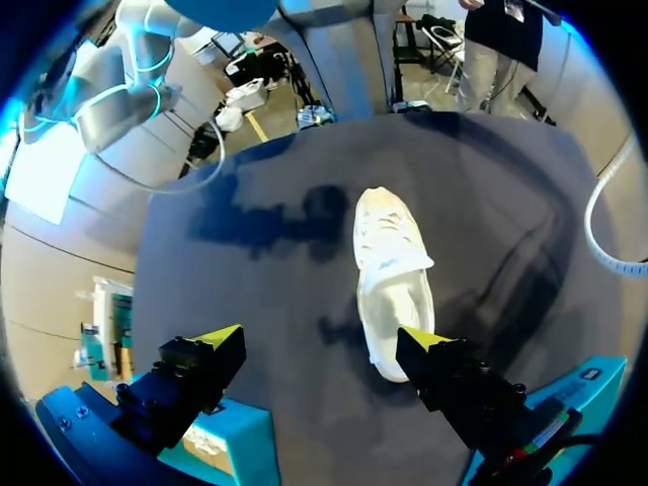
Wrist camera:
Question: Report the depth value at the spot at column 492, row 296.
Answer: about 0.27 meters

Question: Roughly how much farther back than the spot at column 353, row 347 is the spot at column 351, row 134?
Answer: about 0.12 meters

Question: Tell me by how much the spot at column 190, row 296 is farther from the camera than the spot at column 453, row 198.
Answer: about 0.13 meters

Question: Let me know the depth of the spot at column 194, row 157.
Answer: about 1.95 meters

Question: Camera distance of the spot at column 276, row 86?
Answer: about 2.01 meters

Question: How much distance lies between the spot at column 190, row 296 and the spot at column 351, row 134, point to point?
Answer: about 0.55 meters

